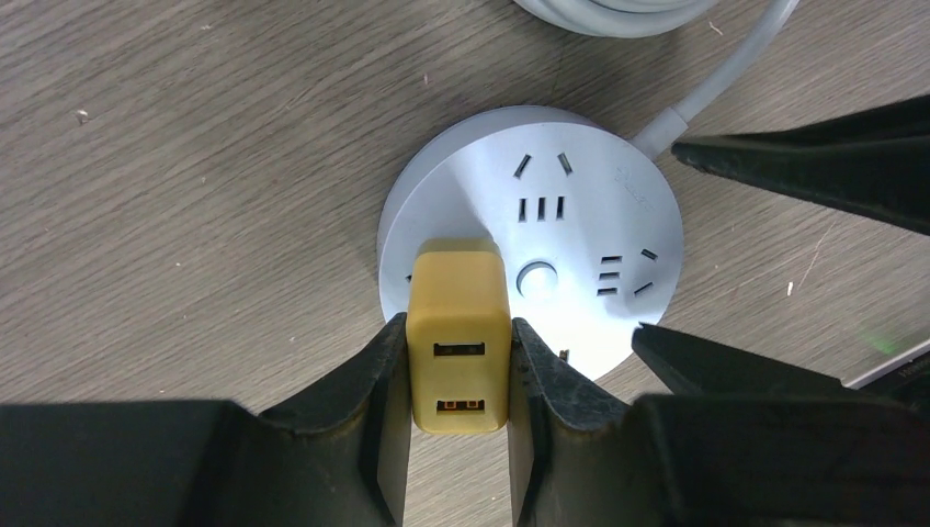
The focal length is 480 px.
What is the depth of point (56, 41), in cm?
12.9
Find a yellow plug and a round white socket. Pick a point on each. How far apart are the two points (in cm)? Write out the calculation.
Yellow plug: pixel (458, 291), depth ≈ 12.0 cm
Round white socket: pixel (570, 236), depth ≈ 15.6 cm
Offset in the image plane ≈ 4.0 cm
Depth offset = 15.6 - 12.0 = 3.6 cm
Distance = sqrt(offset in the image plane^2 + depth offset^2) = sqrt(4.0^2 + 3.6^2) = 5.4 cm
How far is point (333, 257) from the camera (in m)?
0.177
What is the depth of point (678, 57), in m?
0.175
